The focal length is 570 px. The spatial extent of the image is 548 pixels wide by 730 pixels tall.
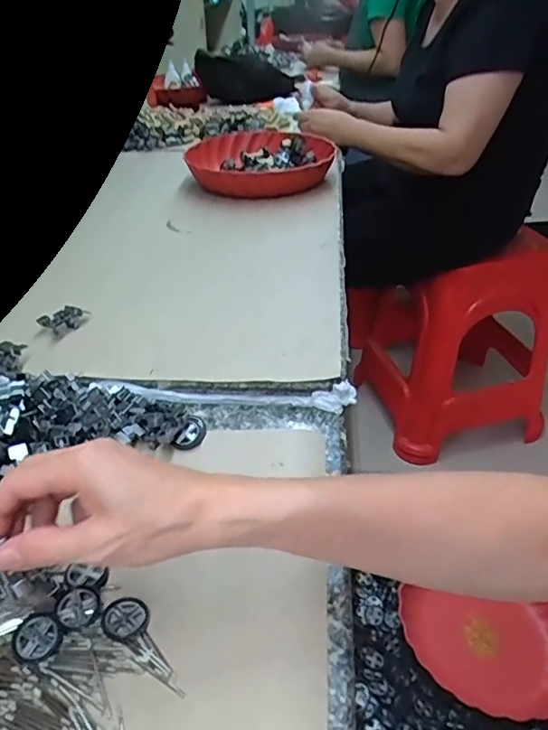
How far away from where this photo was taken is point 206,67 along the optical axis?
4.470 ft

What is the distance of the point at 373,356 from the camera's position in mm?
1474

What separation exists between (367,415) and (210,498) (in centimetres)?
127.5

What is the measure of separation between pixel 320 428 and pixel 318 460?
3.4 cm

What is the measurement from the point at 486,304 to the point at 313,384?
0.863 meters

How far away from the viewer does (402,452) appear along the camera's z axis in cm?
140.7

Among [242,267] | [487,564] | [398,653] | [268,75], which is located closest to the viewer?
[487,564]

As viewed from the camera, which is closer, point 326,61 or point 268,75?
point 268,75

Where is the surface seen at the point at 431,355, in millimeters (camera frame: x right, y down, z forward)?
(358, -22, 1287)

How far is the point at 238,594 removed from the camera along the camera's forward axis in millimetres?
354

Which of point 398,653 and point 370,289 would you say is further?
point 370,289

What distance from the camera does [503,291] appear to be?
118.6 centimetres

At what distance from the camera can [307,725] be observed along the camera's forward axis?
0.978 feet

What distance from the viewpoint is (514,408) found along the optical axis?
4.198ft

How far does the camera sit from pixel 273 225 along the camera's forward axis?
0.734m

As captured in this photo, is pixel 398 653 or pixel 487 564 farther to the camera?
pixel 398 653

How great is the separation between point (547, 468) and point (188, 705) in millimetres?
1349

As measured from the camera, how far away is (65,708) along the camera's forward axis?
0.303 m

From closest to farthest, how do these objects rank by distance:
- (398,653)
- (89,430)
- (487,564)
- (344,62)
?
(487,564) → (89,430) → (398,653) → (344,62)

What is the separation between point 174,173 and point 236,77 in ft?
1.756

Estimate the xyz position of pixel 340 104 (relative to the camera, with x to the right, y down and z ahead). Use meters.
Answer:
(0.137, -0.538, 1.169)

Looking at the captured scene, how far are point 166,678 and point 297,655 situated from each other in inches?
2.92

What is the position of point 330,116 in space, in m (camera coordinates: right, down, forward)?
(0.103, -0.452, 1.032)
